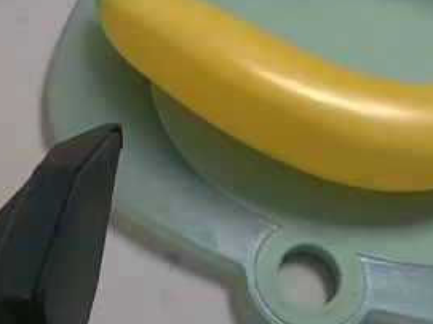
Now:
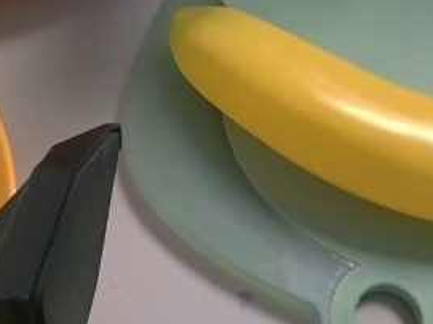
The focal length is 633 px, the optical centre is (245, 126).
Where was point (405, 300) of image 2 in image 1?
[324, 259]
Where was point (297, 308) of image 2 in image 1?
[225, 268]
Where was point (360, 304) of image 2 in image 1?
[283, 263]
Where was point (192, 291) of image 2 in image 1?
[121, 254]
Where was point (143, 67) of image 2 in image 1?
[69, 40]
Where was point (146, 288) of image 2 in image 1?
hidden
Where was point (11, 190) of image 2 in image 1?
out of view
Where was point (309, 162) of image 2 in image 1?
[236, 129]
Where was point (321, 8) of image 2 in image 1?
out of view
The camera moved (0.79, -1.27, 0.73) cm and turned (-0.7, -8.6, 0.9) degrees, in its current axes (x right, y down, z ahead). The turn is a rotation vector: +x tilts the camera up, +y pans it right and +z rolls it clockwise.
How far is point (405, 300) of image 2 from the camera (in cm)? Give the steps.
Match in image 1: (324, 259)
Lens distortion: small
With the camera's turn undone = (324, 259) rotated by (0.7, 8.6, -0.9) degrees = (425, 253)
Parallax in y = 253 - 300 = -47 px
Pixels from centre = 253 - 126 = 127 px
Depth = (focal length * move down - pixels from centre * move ahead) / parallax = (633 * (-1.27) - 127 * 0.73) / (-47) = (-803.91 - 92.71) / (-47) = -896.62 / (-47) = 19.1 cm
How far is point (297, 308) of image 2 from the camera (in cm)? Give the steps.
Match in image 1: (225, 268)
Lens distortion: small
With the camera's turn undone = (225, 268) rotated by (0.7, 8.6, -0.9) degrees = (322, 260)
Parallax in y = 260 - 308 = -48 px
Pixels from centre = 260 - 126 = 134 px
Depth = (focal length * move down - pixels from centre * move ahead) / parallax = (633 * (-1.27) - 134 * 0.73) / (-48) = (-803.91 - 97.82) / (-48) = -901.73 / (-48) = 18.8 cm
